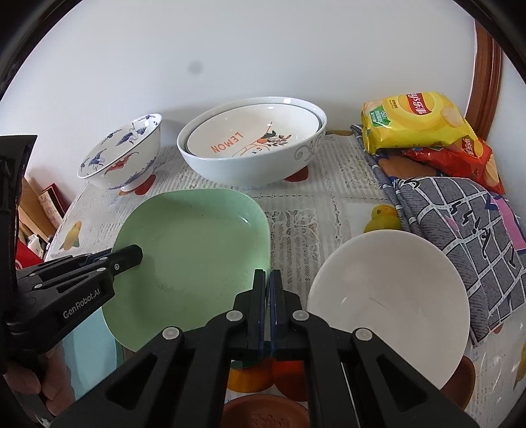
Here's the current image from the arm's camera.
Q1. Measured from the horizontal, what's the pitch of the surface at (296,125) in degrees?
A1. 61

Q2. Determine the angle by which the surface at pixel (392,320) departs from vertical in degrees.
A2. 87

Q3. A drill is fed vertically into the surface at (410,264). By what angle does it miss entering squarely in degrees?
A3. 70

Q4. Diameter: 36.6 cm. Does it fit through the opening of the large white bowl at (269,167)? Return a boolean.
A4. False

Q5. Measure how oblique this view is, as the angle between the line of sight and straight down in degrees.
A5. 41

